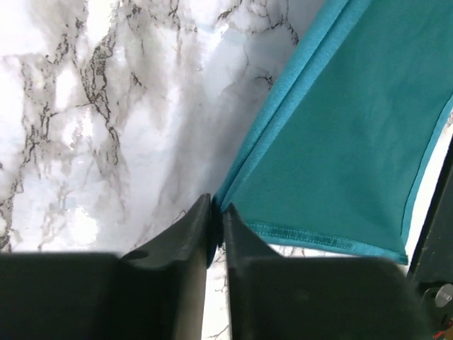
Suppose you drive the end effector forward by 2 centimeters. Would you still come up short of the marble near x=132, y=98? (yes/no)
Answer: yes
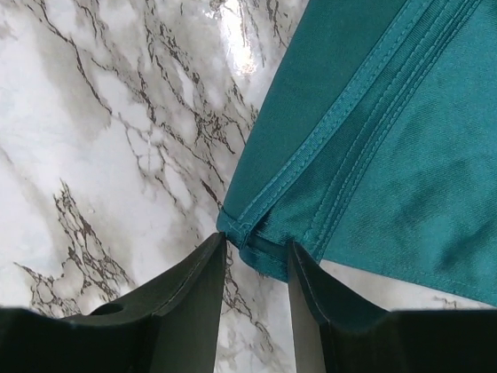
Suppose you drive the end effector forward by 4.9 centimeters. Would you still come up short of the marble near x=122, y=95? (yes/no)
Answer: yes
